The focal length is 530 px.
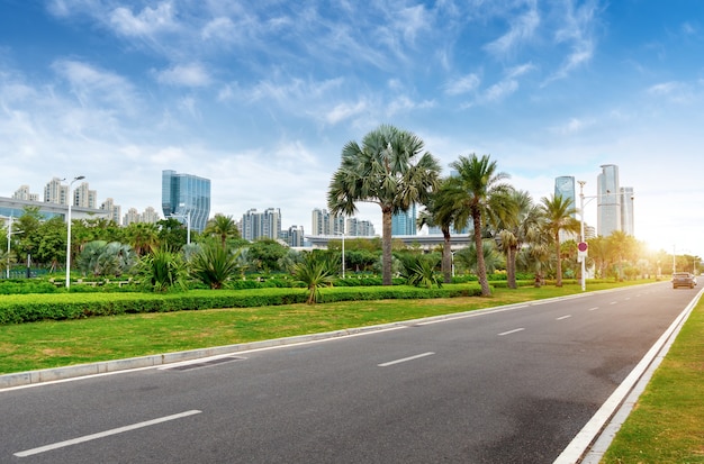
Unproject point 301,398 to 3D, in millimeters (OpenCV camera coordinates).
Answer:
(-679, 2259, 7188)

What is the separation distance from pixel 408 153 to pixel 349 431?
28910 mm

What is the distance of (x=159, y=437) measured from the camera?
17.9 ft

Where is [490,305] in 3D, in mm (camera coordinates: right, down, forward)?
(6973, 3670, 26594)

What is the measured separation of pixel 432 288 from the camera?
31.8m

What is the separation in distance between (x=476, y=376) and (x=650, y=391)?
2.50 metres

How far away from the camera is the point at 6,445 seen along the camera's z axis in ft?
17.1

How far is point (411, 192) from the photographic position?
32156mm

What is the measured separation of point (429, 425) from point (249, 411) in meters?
2.19

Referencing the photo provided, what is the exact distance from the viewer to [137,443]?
5270 mm

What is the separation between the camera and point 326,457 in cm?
486

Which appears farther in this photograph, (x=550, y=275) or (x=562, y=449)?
(x=550, y=275)

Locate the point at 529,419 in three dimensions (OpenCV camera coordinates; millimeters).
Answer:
(2085, 2211, 6234)

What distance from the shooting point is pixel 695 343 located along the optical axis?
40.8 feet

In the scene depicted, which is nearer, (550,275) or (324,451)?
(324,451)

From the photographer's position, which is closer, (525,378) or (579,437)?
(579,437)

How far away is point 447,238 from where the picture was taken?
38.9 metres

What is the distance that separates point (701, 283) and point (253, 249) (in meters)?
64.2

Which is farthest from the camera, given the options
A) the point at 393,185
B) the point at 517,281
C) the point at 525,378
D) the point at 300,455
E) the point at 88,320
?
the point at 517,281

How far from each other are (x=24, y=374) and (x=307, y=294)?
1657 centimetres

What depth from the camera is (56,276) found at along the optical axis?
47594 mm

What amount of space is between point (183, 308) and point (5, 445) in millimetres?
15113

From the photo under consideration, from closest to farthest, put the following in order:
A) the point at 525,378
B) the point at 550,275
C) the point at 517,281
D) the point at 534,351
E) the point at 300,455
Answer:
the point at 300,455 → the point at 525,378 → the point at 534,351 → the point at 517,281 → the point at 550,275
